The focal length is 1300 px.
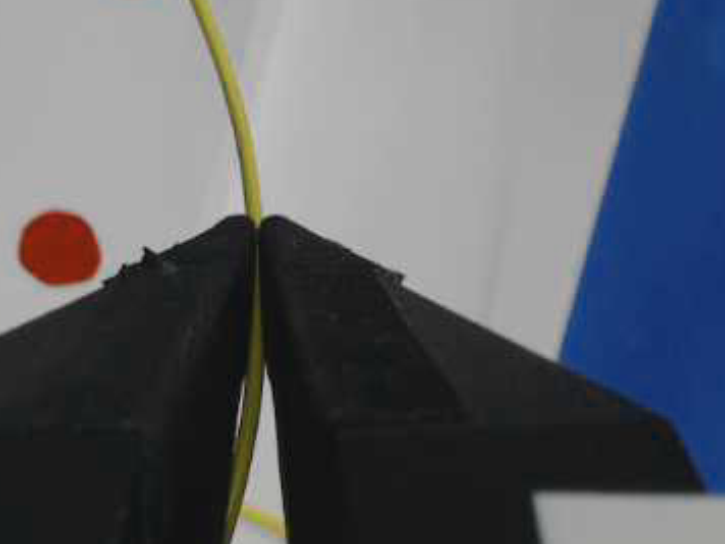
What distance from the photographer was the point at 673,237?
30.3cm

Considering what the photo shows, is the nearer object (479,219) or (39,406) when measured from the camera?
(39,406)

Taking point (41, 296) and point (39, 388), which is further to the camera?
point (41, 296)

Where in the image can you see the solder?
(206, 25)

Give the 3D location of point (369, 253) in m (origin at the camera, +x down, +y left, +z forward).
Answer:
(-0.004, -0.002, 0.287)

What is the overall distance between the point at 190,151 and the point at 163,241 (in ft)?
0.06

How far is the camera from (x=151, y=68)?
0.25 meters

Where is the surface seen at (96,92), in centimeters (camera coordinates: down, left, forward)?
(-3.5, 5.2, 25.0)

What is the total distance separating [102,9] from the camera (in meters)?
0.25

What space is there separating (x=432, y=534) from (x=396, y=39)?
22.2 cm

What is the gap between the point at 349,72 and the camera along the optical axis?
282 millimetres

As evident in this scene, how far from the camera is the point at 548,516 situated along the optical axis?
0.07 meters

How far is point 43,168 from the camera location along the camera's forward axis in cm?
25.1

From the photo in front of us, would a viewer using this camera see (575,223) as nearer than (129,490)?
No

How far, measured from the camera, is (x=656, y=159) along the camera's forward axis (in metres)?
0.30

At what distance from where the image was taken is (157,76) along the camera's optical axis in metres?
0.25
